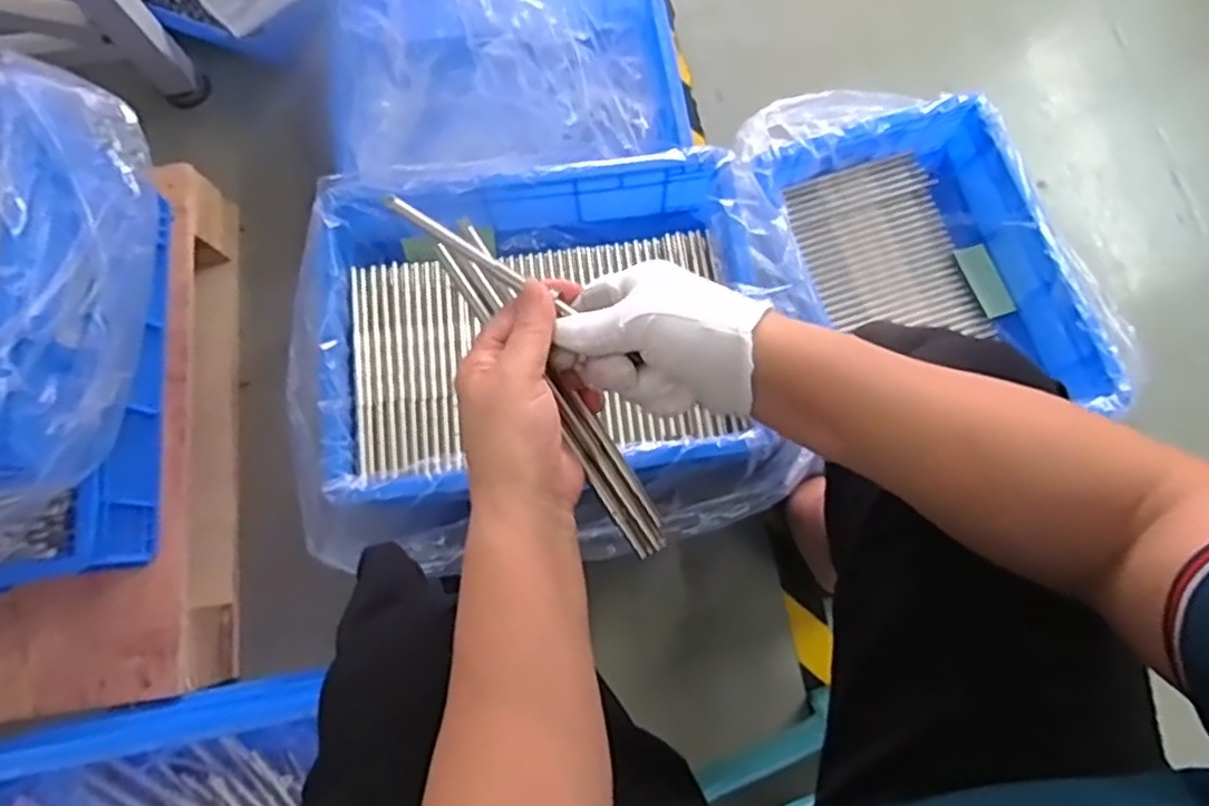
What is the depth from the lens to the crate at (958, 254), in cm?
89.9
